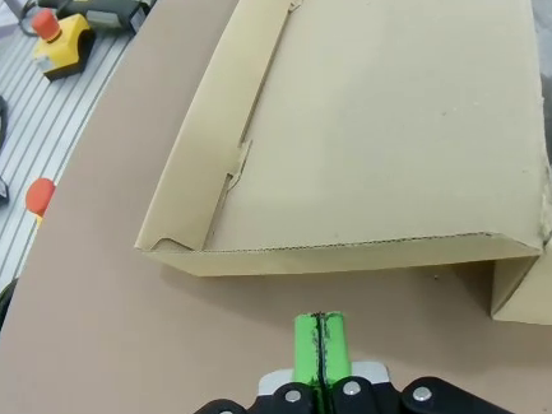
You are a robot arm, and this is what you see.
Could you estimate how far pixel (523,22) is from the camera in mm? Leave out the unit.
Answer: 167
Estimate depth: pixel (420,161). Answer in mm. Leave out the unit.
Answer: 187
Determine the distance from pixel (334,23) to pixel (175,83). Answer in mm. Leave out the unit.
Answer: 149
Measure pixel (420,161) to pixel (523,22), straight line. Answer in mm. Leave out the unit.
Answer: 77
